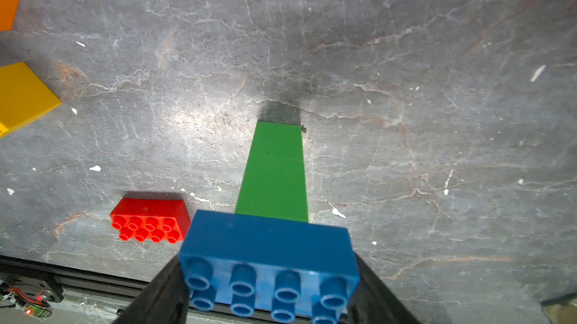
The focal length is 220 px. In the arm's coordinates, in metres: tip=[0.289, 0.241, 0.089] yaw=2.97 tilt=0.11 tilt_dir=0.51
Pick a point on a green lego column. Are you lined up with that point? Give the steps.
Green lego column: pixel (272, 192)
Spot straight below the gripper: (266, 264)
Offset right in the picture ≈ 0.001 m
Offset up in the picture ≈ 0.023 m
Picture right, in the arm's axes = (cos(yaw), sin(yaw)) = (cos(2.97), sin(2.97)) = (-0.985, 0.171)
Picture up, in the arm's axes = (-sin(yaw), cos(yaw)) = (-0.171, -0.985)
Move = offset right × picture right + offset up × picture up = 0.001 × (-0.985, 0.171) + 0.023 × (-0.171, -0.985) = (-0.005, -0.022) m
Goal = tip + move = (0.289, 0.241) + (-0.005, -0.022) = (0.284, 0.219) m
Distance to move = √((-0.005)² + (-0.022)²) = 0.023 m
Lined up (within 0.02 m)? 0.023 ≥ 0.02, so no
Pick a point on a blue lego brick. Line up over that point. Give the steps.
Blue lego brick: pixel (279, 266)
Spot straight below the gripper: (266, 264)
Offset right in the picture ≈ 0.005 m
Offset up in the picture ≈ 0.022 m
Picture right, in the arm's axes = (cos(yaw), sin(yaw)) = (cos(2.97), sin(2.97)) = (-0.985, 0.171)
Picture up, in the arm's axes = (-sin(yaw), cos(yaw)) = (-0.171, -0.985)
Move = offset right × picture right + offset up × picture up = 0.005 × (-0.985, 0.171) + 0.022 × (-0.171, -0.985) = (-0.009, -0.021) m
Goal = tip + move = (0.289, 0.241) + (-0.009, -0.021) = (0.280, 0.220) m
Distance to move = √((-0.009)² + (-0.021)²) = 0.023 m
Lined up before the move (within 0.02 m)? 0.023 ≥ 0.02, so no
